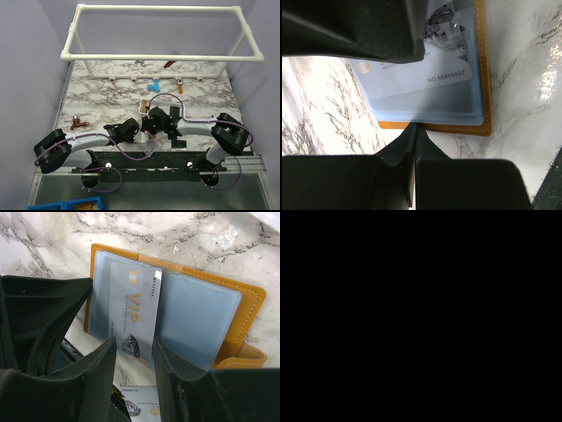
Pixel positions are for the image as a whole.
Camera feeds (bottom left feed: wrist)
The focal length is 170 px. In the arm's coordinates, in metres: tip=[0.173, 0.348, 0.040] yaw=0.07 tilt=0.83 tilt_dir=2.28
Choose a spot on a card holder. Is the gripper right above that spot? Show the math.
Card holder: pixel (245, 299)
Where the gripper would land: (141, 336)
Gap right in the picture ≈ 0.078 m
Gap up in the picture ≈ 0.038 m
Picture right, in the arm's axes = (cos(yaw), sin(yaw)) = (cos(0.07), sin(0.07)) = (0.998, 0.070)
Picture up, in the arm's axes = (-sin(yaw), cos(yaw)) = (-0.070, 0.998)
Move = gap right · picture right + gap up · picture up = 0.078 · (0.998, 0.070) + 0.038 · (-0.070, 0.998) = (0.075, 0.043) m
Target = tip + move = (0.173, 0.348) + (0.075, 0.043) = (0.248, 0.391) m
Length of the move = √(0.075² + 0.043²) = 0.086 m
Lined up (within 0.02 m)? 0.086 ≥ 0.02, so no
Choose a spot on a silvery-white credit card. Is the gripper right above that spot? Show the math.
Silvery-white credit card: pixel (136, 309)
Where the gripper would land: (141, 336)
Gap right in the picture ≈ -0.004 m
Gap up in the picture ≈ 0.025 m
Picture right, in the arm's axes = (cos(yaw), sin(yaw)) = (cos(0.07), sin(0.07)) = (0.998, 0.070)
Picture up, in the arm's axes = (-sin(yaw), cos(yaw)) = (-0.070, 0.998)
Move = gap right · picture right + gap up · picture up = -0.004 · (0.998, 0.070) + 0.025 · (-0.070, 0.998) = (-0.006, 0.025) m
Target = tip + move = (0.173, 0.348) + (-0.006, 0.025) = (0.167, 0.373) m
Length of the move = √((-0.006)² + 0.025²) = 0.026 m
Lined up (within 0.02 m)? 0.026 ≥ 0.02, so no
